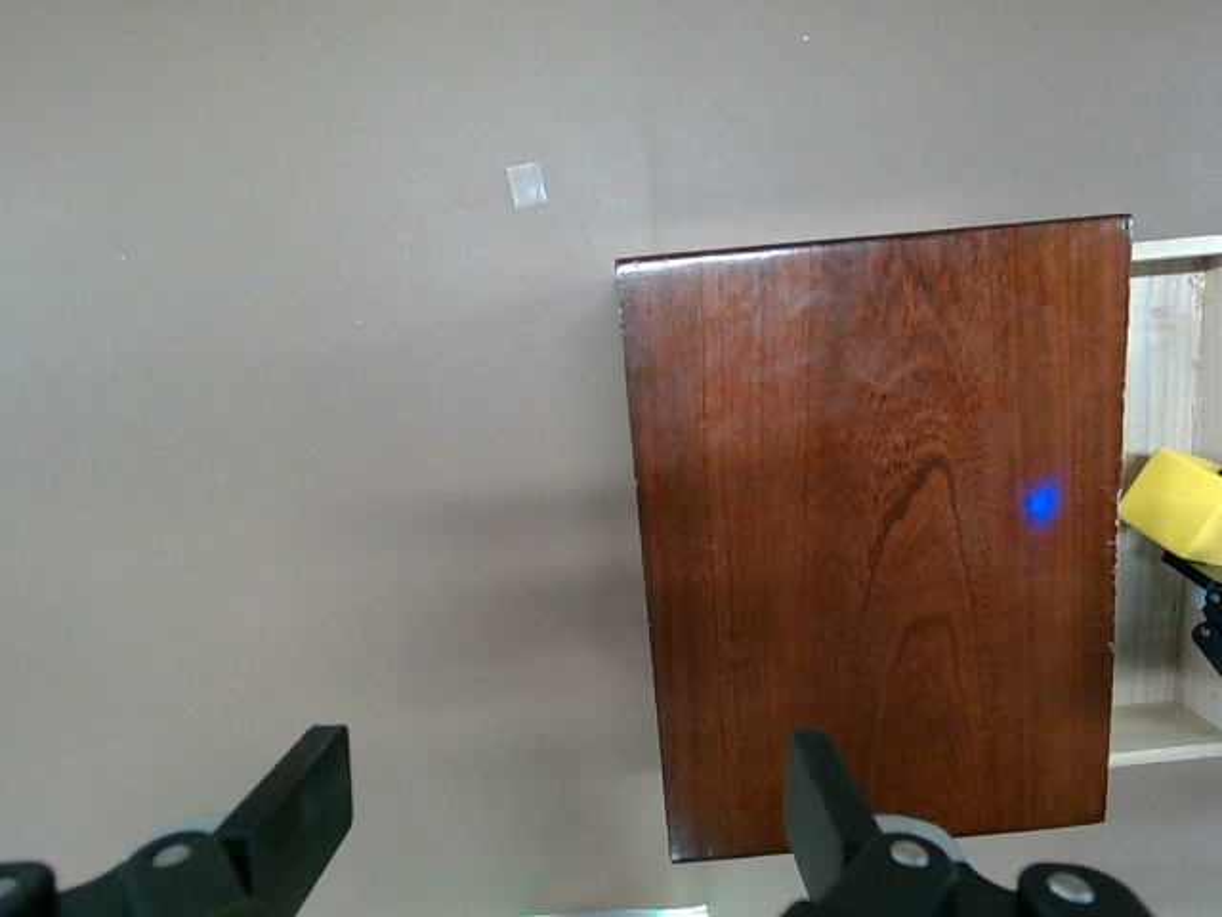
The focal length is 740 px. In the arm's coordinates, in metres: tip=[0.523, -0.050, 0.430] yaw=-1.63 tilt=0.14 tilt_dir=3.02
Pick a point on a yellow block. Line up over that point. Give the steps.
Yellow block: at (1173, 501)
Going straight down, the gripper lands at: (608, 424)
Gap right in the image: about 0.344 m
Gap up in the image: about -0.028 m
Image right, in the arm's axes = (cos(yaw), sin(yaw)) = (cos(-1.63), sin(-1.63)) = (-0.059, -0.998)
Image up, in the arm's axes = (-sin(yaw), cos(yaw)) = (0.998, -0.059)
Move = gap right * image right + gap up * image up = 0.344 * (-0.059, -0.998) + (-0.028) * (0.998, -0.059) = (-0.048, -0.342) m
Goal = tip + move = (0.523, -0.050) + (-0.048, -0.342) = (0.475, -0.392) m
Length of the move = sqrt((-0.048)^2 + (-0.342)^2) = 0.345 m
Lined up to begin with (within 0.02 m)? 0.345 >= 0.02, so no
